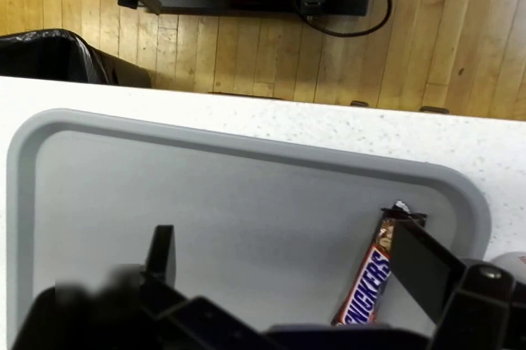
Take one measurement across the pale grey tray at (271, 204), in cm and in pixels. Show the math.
Actual span: about 41.2 cm
Edge pixels: (7, 228), (484, 199)
Span in pixels = sqrt((484 - 7)^2 + (228 - 199)^2) = 478 px
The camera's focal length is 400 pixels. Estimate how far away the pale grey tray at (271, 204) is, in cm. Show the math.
Distance from the camera = focal length * actual span / span in pixels = 400 * 41.2 / 478 = 34.5 cm
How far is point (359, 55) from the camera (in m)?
1.118
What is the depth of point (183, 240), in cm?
37.5
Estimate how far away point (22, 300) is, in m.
0.405
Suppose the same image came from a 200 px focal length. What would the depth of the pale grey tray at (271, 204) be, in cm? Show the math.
Distance from the camera = focal length * actual span / span in pixels = 200 * 41.2 / 478 = 17.2 cm
